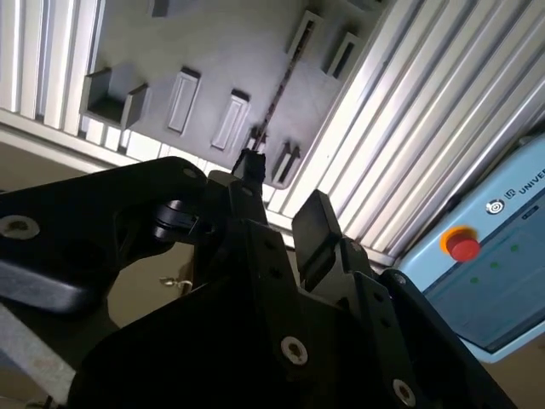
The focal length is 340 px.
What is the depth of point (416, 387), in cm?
6.7
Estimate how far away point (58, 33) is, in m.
0.286
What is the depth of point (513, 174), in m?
0.318
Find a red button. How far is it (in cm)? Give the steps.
Pixel: (462, 246)
Edges: (453, 236), (473, 258)
Size in pixels = sqrt((473 - 453)^2 + (258 - 236)^2) = 30 px
Real size: about 3.0 cm
Depth = focal length * real size / size in pixels = 340 * 3.0 / 30 = 34.0 cm
